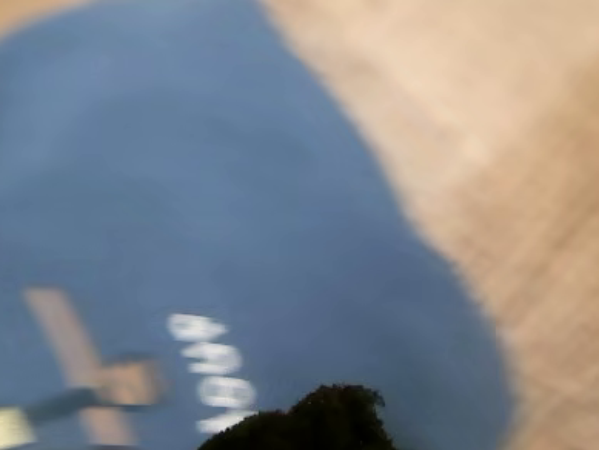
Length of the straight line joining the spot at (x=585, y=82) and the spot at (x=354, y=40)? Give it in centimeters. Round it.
7 centimetres

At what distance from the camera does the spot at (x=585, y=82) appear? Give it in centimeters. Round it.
16 centimetres

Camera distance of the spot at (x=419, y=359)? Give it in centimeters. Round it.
15 centimetres

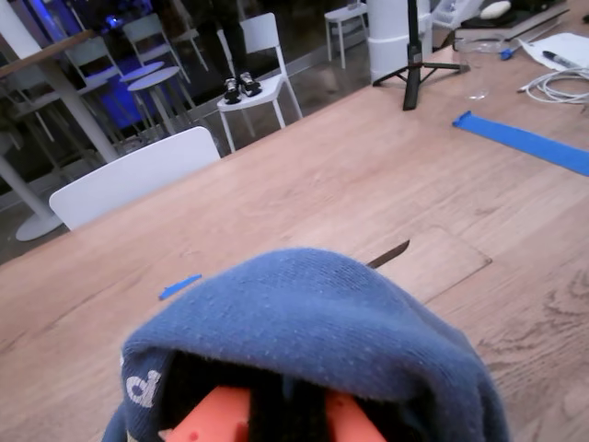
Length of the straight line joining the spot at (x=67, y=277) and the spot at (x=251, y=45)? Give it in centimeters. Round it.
211 centimetres

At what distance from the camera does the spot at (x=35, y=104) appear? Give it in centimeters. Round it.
305 centimetres

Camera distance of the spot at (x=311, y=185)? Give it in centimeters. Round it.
60 centimetres

